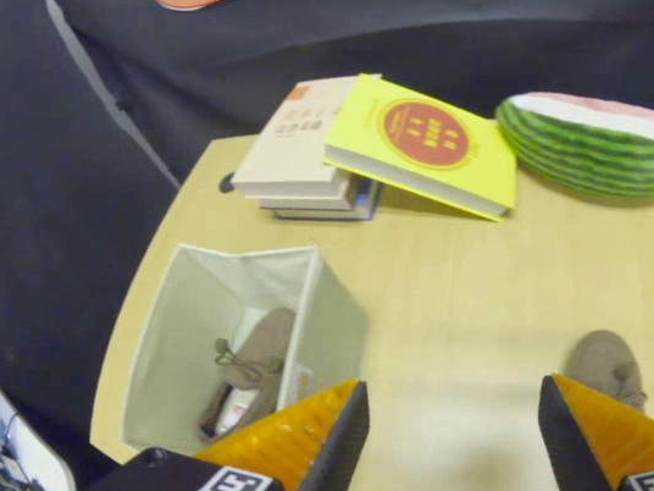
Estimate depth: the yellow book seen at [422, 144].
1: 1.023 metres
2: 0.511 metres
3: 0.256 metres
2
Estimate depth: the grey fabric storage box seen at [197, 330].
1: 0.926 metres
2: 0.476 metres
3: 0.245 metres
2
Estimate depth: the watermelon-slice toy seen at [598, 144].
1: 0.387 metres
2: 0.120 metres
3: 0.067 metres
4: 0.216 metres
1
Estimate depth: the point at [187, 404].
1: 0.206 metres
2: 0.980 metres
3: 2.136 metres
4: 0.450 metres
4
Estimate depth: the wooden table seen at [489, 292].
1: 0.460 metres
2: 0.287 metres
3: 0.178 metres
1
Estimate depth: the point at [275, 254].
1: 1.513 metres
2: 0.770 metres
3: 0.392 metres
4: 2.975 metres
3
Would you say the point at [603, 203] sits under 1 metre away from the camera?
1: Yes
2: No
1
